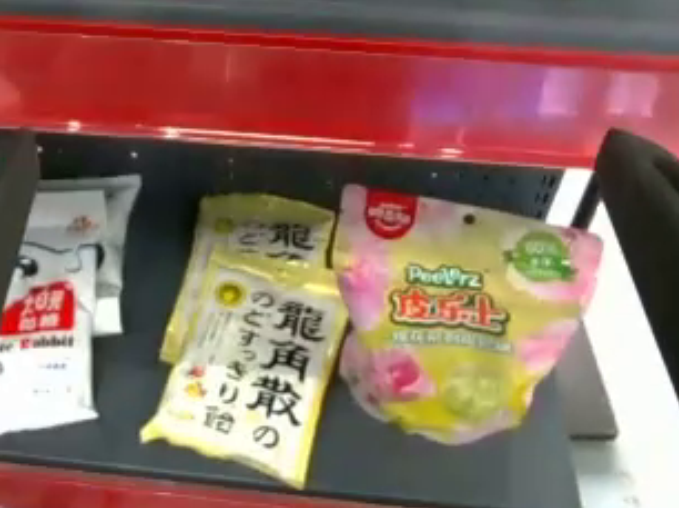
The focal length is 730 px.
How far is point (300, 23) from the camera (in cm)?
24.5
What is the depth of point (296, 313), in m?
0.637
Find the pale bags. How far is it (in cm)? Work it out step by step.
Pixel: (260, 336)
Edges: (223, 457), (281, 261)
Apparent size = sqrt((281 - 223)**2 + (457 - 261)**2) = 204 px
Physical size ~ 18.0 cm
Distance from the camera = focal length * physical size / apparent size = 730 * 18.0 / 204 = 64.4 cm
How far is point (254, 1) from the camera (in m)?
0.251
